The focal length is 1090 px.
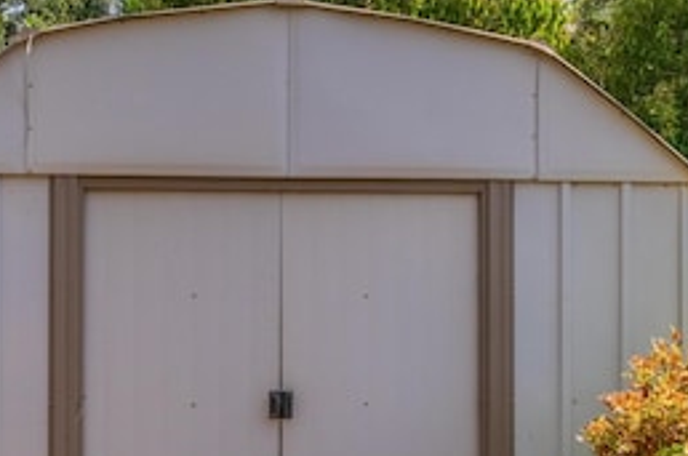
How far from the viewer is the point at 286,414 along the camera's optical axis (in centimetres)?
408

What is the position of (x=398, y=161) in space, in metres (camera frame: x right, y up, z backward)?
(0.20, 0.24, -4.16)

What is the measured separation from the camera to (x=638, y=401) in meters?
3.42

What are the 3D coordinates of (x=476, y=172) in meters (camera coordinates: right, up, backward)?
(0.49, 0.20, -4.21)

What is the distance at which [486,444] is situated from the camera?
4.19m

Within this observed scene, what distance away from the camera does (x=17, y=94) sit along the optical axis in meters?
3.89

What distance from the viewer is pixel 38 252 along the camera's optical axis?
3909 millimetres

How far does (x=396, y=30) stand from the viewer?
4196 mm

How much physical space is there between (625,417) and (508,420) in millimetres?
827

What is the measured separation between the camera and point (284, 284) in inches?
163

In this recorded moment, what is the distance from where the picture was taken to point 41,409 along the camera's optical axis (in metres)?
3.87

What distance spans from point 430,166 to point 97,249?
1.28m

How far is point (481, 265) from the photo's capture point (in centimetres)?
425

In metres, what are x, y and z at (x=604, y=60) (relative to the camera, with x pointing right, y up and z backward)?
(2.10, 1.35, -9.37)
